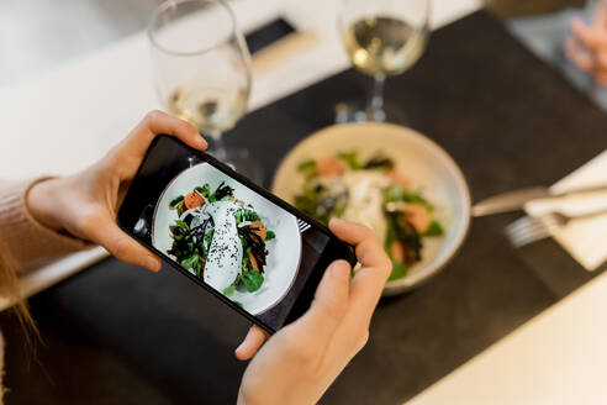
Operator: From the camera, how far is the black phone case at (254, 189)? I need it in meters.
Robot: 0.481 meters
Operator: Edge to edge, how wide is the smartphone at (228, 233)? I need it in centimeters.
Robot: 6.6 centimeters
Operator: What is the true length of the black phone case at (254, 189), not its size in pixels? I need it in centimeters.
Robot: 13.6 centimeters
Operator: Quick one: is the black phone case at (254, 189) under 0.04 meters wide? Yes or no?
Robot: No
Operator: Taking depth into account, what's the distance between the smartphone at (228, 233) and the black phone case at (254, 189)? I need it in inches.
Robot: 1.2 inches
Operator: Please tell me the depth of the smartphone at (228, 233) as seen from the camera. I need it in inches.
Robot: 19.1 inches
